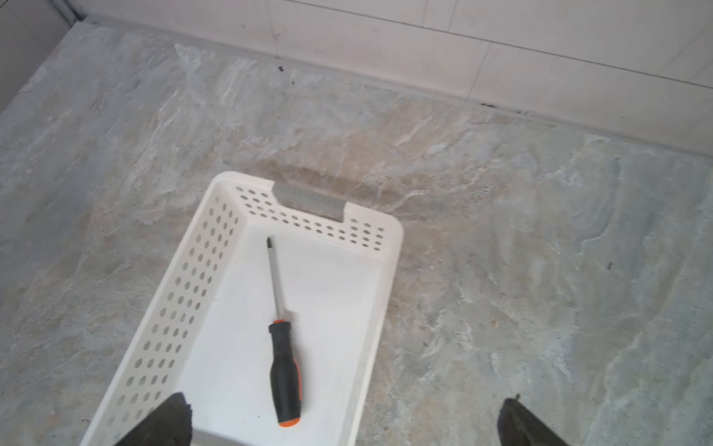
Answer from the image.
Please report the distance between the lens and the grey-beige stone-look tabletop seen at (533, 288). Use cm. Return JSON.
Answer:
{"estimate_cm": 33.8}
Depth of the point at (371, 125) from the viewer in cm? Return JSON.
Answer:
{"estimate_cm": 44.4}
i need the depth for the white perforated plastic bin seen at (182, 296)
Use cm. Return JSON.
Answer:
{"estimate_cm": 29.8}
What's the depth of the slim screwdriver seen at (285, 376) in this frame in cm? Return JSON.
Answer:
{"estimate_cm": 28.6}
